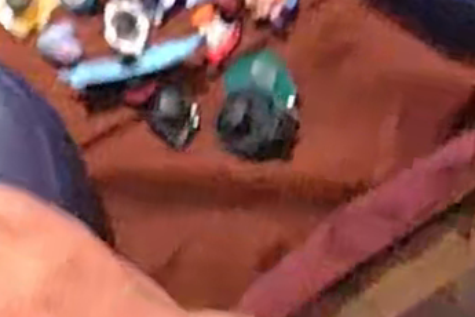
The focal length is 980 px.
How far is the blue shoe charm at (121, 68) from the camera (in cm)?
44.4
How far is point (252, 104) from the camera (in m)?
0.441
